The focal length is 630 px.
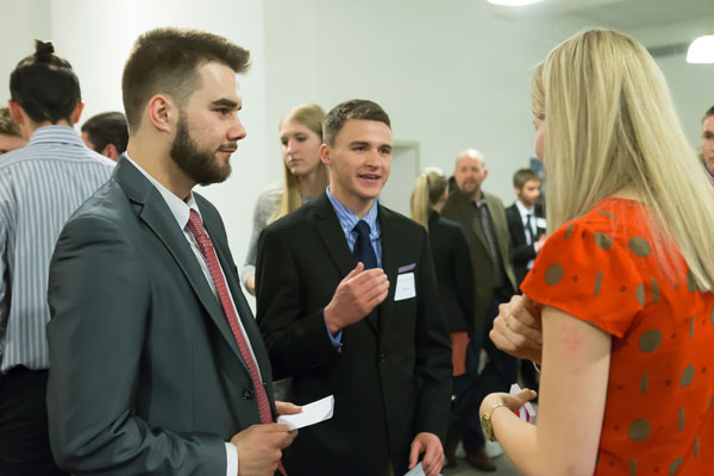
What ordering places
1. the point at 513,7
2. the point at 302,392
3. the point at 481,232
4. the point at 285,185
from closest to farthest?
the point at 302,392, the point at 285,185, the point at 481,232, the point at 513,7

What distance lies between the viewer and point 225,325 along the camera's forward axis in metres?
1.24

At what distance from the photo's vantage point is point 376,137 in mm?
2057

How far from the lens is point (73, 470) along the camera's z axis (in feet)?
3.51

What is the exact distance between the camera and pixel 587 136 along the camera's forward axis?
1.05 m

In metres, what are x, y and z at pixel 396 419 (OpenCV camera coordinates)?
(0.12, 0.53, 1.83)

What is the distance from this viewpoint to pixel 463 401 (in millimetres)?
4457

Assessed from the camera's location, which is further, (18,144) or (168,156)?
(18,144)

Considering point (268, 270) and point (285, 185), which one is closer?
point (268, 270)

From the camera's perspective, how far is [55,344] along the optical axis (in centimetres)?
106

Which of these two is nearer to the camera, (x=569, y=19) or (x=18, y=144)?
(x=18, y=144)

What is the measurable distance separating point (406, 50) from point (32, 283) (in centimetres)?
616

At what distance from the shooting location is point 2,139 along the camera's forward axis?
10.9 ft

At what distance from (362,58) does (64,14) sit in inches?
119

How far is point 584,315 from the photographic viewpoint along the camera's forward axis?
93cm

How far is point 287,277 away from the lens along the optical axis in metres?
1.86

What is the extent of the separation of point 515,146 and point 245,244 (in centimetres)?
579

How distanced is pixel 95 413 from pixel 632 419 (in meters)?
0.87

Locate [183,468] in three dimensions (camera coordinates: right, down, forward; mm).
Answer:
(-305, 406, 1104)

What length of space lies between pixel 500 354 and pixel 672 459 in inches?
138

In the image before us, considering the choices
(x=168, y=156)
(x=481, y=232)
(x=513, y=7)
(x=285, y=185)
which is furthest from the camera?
(x=513, y=7)

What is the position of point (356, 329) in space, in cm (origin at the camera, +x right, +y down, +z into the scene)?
(0, 27, 184)

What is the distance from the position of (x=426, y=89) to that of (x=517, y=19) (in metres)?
2.39
